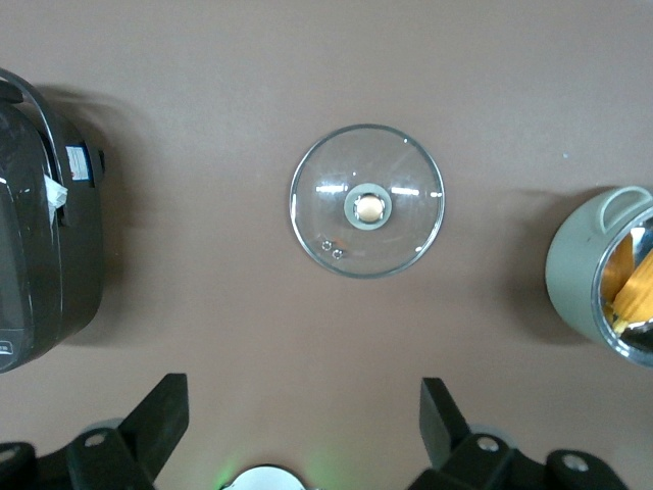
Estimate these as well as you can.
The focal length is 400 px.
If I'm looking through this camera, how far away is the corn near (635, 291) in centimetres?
56.4

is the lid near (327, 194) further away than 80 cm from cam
nope

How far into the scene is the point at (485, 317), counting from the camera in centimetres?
65.7

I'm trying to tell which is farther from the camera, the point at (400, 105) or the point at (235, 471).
point at (235, 471)

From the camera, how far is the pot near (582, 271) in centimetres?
52.8

